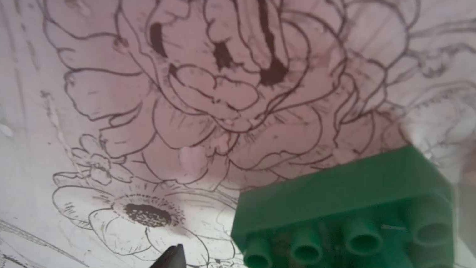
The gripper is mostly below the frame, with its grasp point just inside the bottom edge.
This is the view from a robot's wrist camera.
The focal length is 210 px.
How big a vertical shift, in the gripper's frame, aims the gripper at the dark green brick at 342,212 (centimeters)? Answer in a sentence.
In the gripper frame, the vertical correction needed to align with the dark green brick at 342,212 is 4.2 cm up.

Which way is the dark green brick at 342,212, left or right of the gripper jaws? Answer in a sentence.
From the hand's current position, the dark green brick at 342,212 is to the right.

